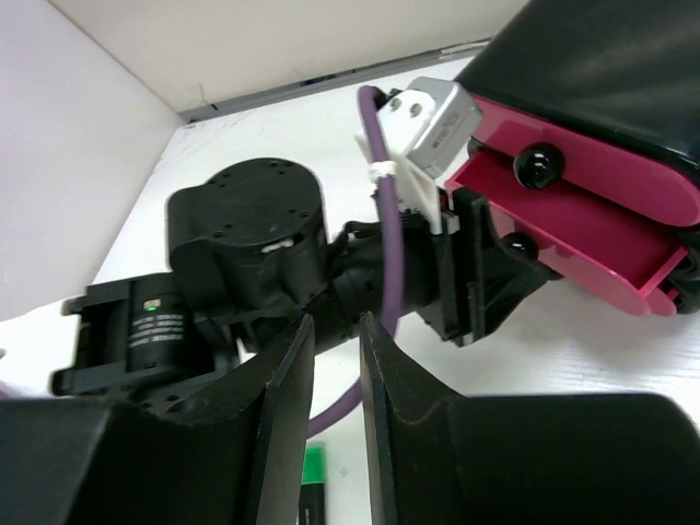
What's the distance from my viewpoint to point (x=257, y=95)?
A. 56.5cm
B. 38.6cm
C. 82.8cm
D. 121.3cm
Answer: C
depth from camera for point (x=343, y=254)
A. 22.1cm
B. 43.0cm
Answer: A
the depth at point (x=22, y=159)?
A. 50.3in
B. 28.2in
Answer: B
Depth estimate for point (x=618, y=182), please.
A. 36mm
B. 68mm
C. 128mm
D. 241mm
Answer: D
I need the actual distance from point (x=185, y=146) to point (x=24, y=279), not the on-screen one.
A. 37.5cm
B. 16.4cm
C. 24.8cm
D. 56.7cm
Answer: A
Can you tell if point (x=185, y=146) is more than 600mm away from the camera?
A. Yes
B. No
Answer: A
